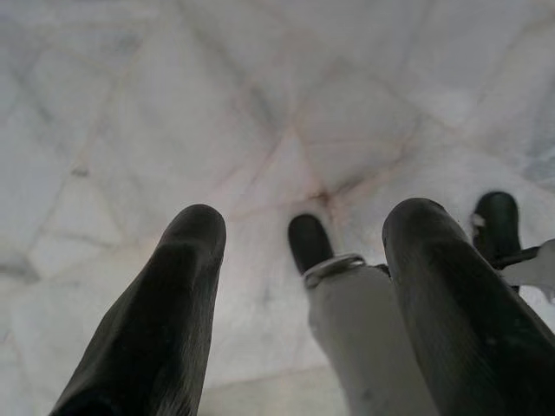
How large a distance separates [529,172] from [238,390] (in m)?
0.642

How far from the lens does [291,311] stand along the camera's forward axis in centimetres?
63.4

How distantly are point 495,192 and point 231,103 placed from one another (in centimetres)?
47.3

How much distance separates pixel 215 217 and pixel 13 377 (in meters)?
0.839

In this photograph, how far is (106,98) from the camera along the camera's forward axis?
62.0 cm

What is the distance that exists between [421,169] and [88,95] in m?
0.597

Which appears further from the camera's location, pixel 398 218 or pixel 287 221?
pixel 287 221

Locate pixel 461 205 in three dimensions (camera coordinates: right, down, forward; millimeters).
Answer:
(311, -3, 607)

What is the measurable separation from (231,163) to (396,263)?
0.547 meters

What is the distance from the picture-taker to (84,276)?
657 mm

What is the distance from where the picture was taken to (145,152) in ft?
2.054

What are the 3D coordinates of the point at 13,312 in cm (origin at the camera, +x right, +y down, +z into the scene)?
(-51.4, 20.2, 67.5)

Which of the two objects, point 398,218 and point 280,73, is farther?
point 280,73

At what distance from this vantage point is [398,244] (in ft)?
0.308

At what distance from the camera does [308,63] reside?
23.33 inches

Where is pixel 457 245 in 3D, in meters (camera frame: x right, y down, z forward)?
(0.038, 0.008, 0.075)

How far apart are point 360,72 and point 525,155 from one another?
0.310m

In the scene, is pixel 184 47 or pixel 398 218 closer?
pixel 398 218

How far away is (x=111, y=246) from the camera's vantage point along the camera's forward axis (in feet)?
2.131

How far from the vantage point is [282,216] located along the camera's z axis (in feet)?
2.049

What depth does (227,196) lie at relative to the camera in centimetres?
62.6
